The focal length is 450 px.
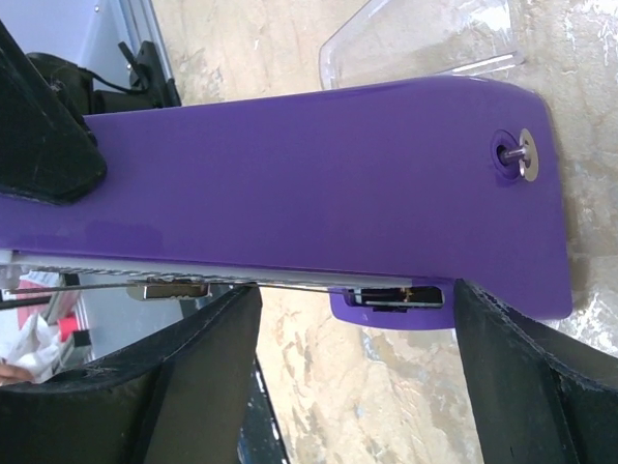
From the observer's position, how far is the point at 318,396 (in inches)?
13.26

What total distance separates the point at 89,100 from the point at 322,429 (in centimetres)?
37.4

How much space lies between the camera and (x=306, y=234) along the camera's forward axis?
0.404ft

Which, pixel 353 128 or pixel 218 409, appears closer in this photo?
pixel 218 409

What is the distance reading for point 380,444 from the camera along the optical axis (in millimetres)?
288

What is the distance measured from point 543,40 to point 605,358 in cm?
16.6

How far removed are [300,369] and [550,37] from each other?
27.8 cm

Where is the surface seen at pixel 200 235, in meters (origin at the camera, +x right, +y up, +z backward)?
(-0.026, -0.001, -0.112)

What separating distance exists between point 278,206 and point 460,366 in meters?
0.17

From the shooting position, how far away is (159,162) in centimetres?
10.9

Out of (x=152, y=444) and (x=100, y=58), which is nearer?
(x=152, y=444)

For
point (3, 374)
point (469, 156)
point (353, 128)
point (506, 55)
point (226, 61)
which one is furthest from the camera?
point (3, 374)

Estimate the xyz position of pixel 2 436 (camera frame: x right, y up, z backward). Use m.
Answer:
(-0.031, -0.021, -0.050)

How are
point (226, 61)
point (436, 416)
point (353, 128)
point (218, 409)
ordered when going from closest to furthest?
point (218, 409)
point (353, 128)
point (436, 416)
point (226, 61)

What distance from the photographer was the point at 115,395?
0.210 ft

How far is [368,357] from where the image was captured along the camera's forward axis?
0.29m

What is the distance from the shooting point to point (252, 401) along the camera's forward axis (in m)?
0.41

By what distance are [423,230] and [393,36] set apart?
165 mm

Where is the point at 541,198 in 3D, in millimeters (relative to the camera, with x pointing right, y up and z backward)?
(93, 14, -171)

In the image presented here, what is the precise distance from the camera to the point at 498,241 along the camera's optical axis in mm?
156

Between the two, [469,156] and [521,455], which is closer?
[521,455]

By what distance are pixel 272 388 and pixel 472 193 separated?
0.29 metres

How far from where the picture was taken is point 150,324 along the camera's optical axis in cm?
58.8
